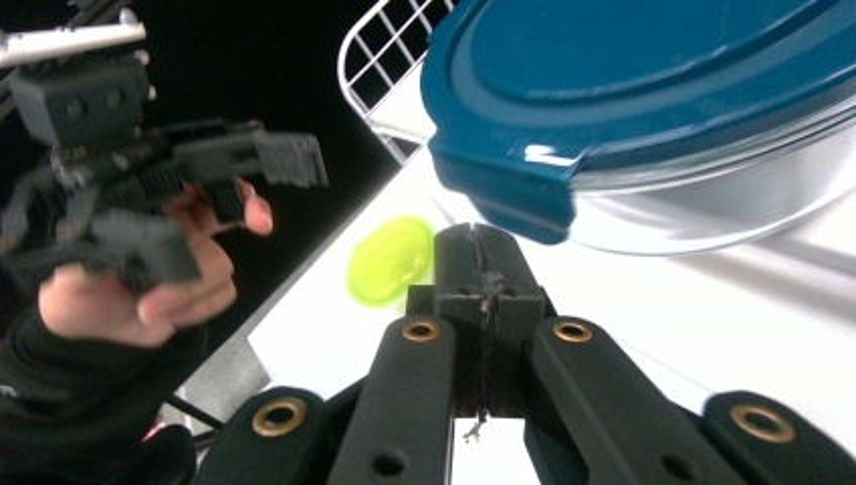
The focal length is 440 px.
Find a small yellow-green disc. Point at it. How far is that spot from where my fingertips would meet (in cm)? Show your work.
Where the fingertips would meet: at (461, 276), depth: about 11.2 cm
Small yellow-green disc: at (390, 259), depth: about 43.6 cm
Ahead = object depth - fingertip depth = 43.6 - 11.2 = 32.4 cm
Right of the fingertips: about -4.4 cm
Down from the fingertips: about 0.8 cm
Straight-line distance = sqrt(ahead^2 + right^2 + down^2) = sqrt(32.4^2 + (-4.4)^2 + 0.8^2) = 32.7 cm
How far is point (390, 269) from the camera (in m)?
0.428
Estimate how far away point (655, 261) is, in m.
0.340
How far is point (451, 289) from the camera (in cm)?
8.3
